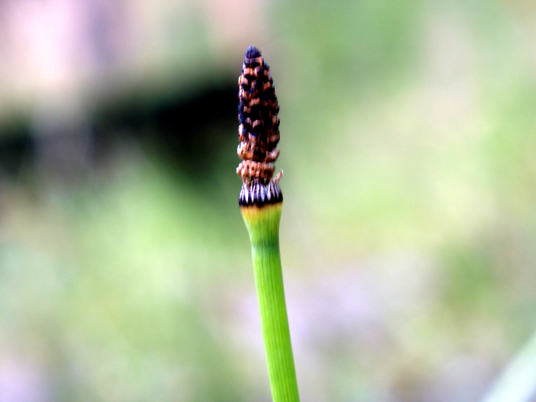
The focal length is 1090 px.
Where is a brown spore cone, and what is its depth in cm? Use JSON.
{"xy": [256, 133], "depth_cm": 15.0}
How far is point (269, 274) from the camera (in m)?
0.146
